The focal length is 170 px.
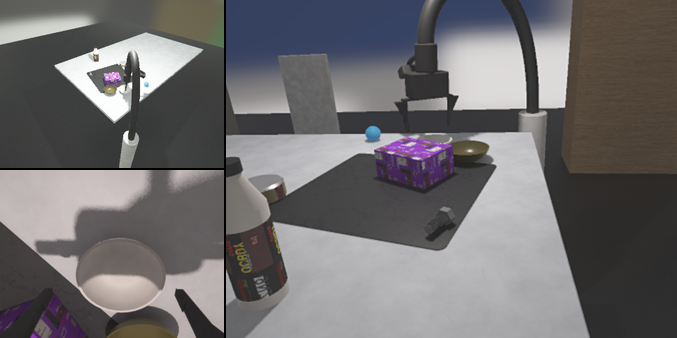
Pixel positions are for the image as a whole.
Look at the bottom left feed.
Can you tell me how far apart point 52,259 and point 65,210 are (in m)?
0.064

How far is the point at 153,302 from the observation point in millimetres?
230

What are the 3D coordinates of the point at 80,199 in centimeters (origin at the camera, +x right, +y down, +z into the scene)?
(-3.2, -5.5, 17.0)

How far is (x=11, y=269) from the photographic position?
0.214 metres

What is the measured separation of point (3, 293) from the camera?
0.767 ft

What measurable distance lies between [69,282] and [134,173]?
5.93 inches

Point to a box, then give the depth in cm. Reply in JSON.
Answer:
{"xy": [47, 333], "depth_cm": 19.2}

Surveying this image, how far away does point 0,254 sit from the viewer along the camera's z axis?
204mm

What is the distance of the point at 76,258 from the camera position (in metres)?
0.203

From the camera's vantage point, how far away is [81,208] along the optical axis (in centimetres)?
17.4

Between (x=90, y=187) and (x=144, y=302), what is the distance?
139 millimetres

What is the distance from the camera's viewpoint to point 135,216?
0.175m

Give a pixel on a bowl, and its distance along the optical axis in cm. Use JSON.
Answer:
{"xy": [120, 275], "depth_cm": 20.6}

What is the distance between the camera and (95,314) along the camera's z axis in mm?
243

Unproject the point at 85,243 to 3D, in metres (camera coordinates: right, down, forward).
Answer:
(-0.031, -0.012, 0.193)
